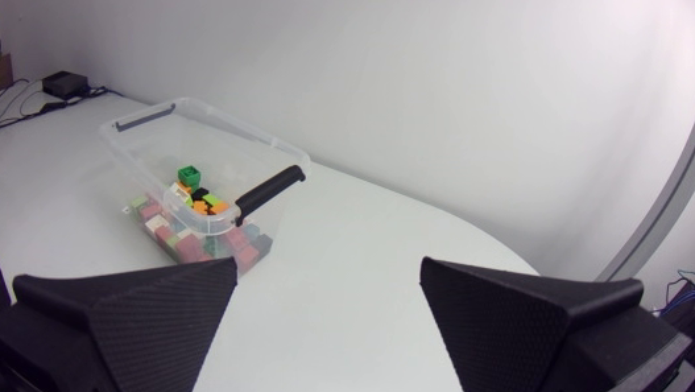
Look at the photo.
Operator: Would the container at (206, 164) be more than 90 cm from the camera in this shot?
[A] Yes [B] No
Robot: [B] No
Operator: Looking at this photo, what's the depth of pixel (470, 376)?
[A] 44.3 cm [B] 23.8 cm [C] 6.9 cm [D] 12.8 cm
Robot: [C] 6.9 cm
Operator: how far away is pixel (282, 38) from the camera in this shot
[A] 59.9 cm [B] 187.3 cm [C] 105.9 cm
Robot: [A] 59.9 cm
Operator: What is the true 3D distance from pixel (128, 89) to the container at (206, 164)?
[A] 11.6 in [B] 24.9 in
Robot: [B] 24.9 in
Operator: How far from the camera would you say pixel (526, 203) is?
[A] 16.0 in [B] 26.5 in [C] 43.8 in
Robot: [B] 26.5 in
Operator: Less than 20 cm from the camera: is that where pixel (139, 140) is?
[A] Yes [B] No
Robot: [B] No
